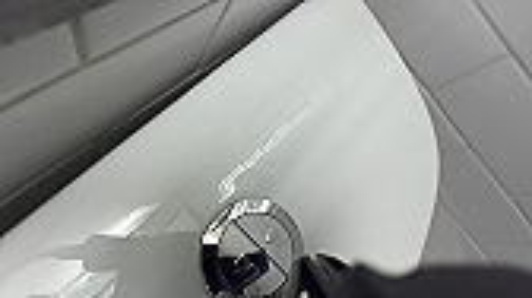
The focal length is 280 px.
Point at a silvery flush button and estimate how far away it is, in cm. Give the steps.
Position in the image: (251, 242)
Endpoints: (204, 248), (302, 248)
Apparent size = 302 - 204 = 98 px
True size ≈ 5.3 cm
Depth = focal length * true size / apparent size = 280 * 5.3 / 98 = 15.1 cm
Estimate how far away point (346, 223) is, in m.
0.17
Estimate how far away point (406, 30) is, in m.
0.27
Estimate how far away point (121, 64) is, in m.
0.12
